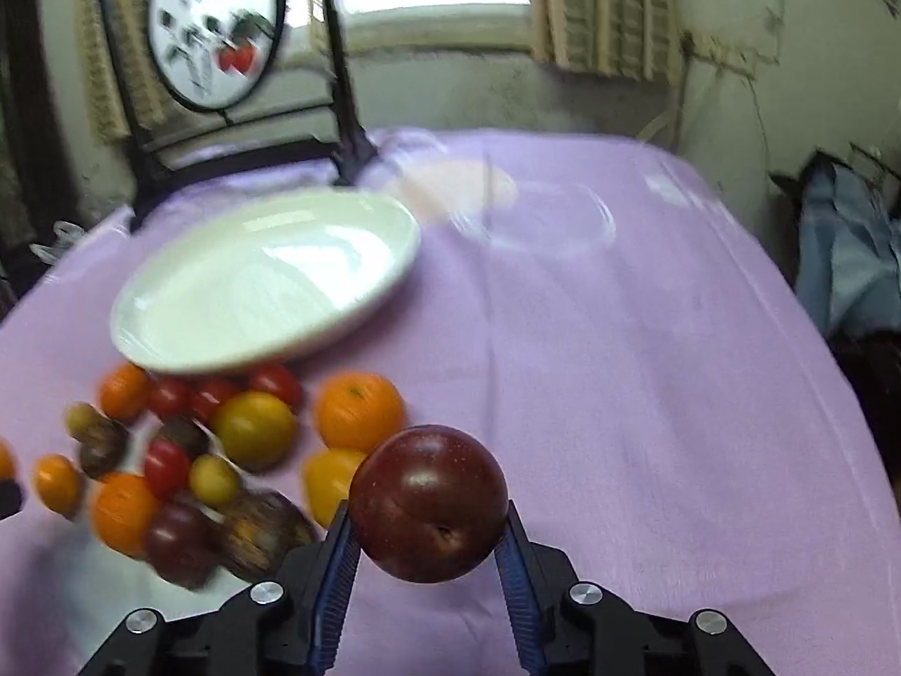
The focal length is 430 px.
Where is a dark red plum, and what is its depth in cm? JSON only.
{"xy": [429, 503], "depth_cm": 9.9}
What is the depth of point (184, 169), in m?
0.495
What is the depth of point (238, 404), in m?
0.206
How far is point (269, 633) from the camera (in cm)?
6.7
